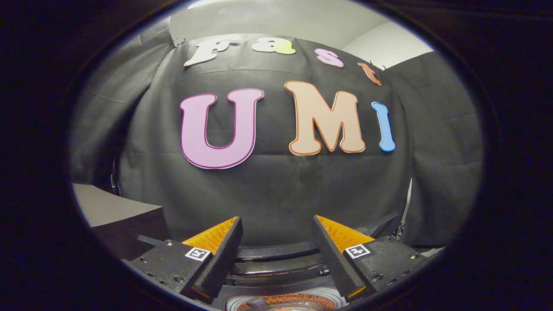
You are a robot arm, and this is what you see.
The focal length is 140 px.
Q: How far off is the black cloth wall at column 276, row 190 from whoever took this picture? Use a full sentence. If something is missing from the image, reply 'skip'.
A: The black cloth wall at column 276, row 190 has a depth from the camera of 385 mm.
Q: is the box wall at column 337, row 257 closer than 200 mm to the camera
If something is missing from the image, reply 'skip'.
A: skip
